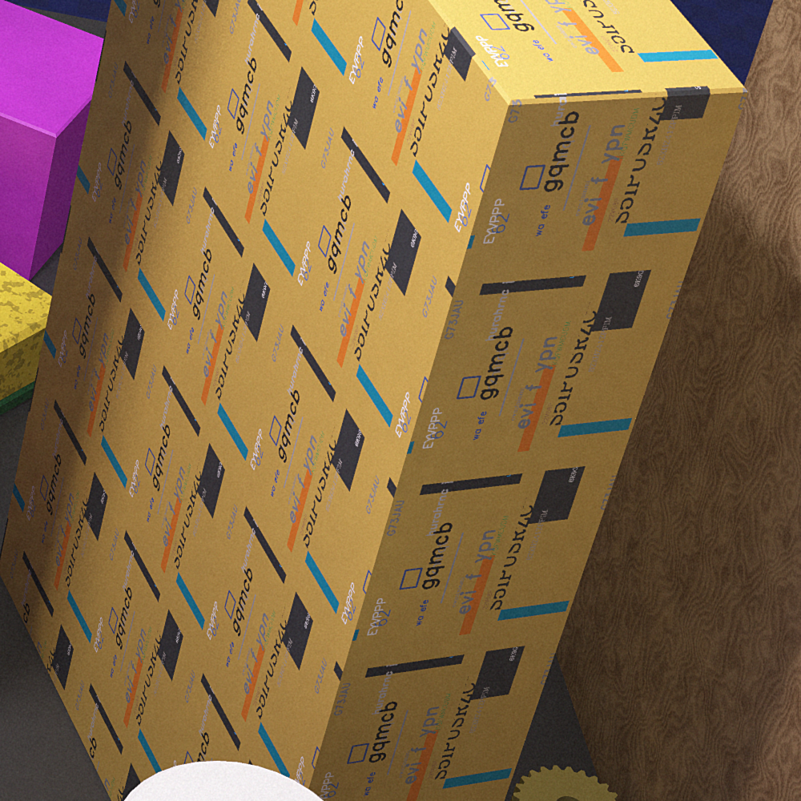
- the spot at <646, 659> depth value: 934 mm
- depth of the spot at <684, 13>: 2703 mm
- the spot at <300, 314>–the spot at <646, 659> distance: 210 mm
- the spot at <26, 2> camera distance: 2478 mm
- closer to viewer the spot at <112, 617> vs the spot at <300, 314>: the spot at <300, 314>
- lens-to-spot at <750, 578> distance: 865 mm
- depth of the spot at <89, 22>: 1240 mm
